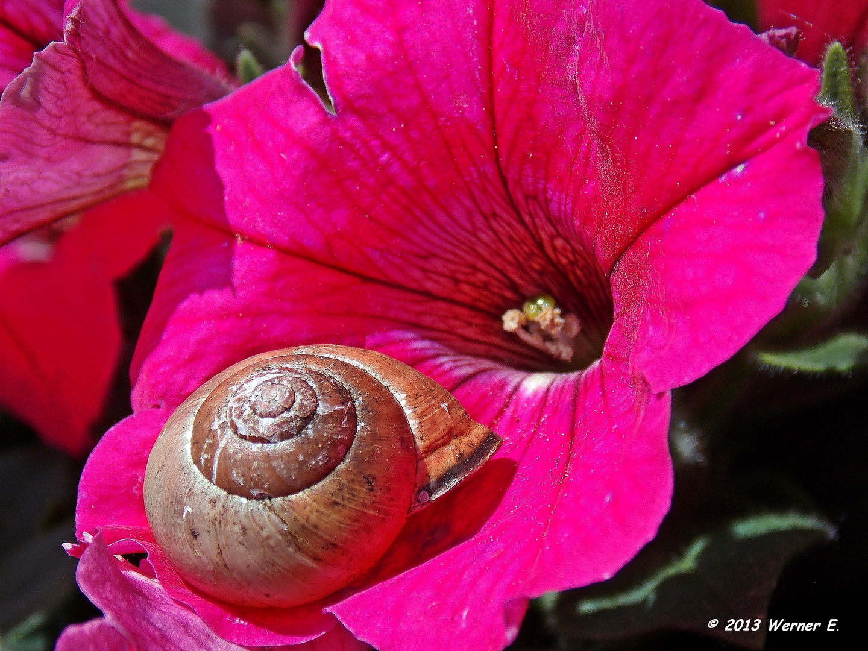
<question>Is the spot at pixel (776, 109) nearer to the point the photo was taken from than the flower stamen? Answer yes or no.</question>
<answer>Yes</answer>
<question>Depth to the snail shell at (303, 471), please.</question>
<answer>Around 75 millimeters</answer>
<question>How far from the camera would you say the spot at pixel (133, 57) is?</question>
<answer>Around 95 millimeters</answer>
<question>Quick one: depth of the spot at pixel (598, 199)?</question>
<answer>Around 81 millimeters</answer>
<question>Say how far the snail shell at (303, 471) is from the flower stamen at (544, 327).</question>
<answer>Around 26 millimeters</answer>
